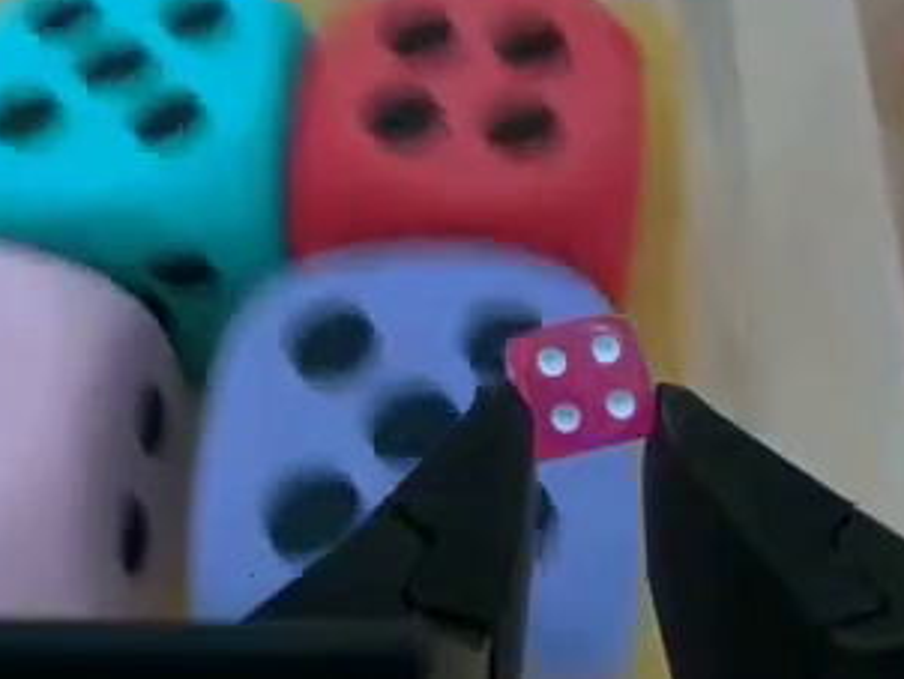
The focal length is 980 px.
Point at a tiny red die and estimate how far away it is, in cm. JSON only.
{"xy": [582, 387], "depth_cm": 10.3}
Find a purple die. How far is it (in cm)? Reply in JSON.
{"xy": [390, 435], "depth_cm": 17.3}
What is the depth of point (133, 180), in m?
0.208
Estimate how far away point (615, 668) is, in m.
0.167
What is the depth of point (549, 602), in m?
0.160
